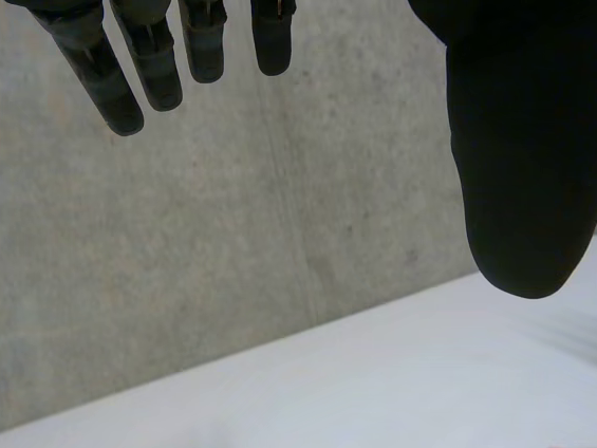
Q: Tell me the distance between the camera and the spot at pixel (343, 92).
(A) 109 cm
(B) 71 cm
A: B
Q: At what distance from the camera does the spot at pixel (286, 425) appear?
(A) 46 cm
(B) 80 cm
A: A
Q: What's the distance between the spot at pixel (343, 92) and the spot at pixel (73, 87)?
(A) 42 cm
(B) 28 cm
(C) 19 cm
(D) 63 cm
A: A
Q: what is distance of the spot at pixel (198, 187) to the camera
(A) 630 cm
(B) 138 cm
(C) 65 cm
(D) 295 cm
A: C
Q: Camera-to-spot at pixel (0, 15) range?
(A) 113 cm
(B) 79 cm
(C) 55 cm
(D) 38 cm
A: C
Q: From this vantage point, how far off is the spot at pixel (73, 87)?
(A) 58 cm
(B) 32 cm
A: A
